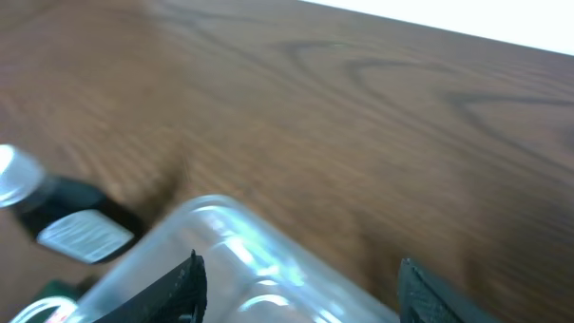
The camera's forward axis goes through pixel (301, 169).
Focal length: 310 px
Express the dark bottle's location in a fingertip-centered frame whose axes match the camera (x right, y down, z forward). Units: meters.
-0.150, -0.002, 0.105
